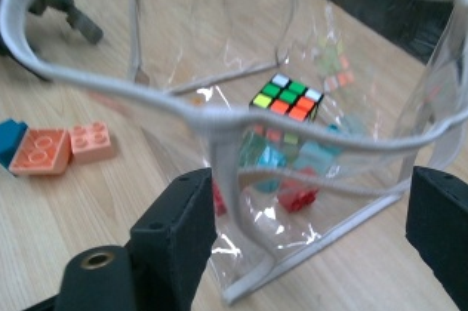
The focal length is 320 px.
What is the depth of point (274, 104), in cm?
30.6
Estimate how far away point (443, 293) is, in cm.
27.6
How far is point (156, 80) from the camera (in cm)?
38.9
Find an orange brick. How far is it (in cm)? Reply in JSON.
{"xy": [91, 144], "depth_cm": 29.3}
